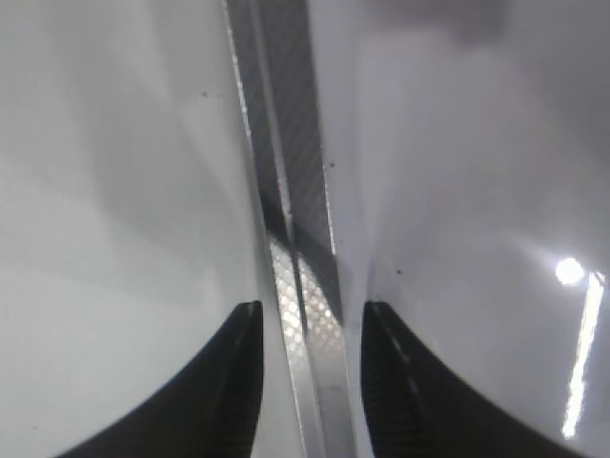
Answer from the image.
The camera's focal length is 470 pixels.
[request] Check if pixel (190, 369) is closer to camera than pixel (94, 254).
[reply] Yes.
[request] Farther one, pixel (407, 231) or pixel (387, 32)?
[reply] pixel (407, 231)
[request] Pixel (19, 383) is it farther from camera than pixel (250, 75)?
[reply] Yes.
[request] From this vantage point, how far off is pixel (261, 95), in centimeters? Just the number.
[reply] 11.2
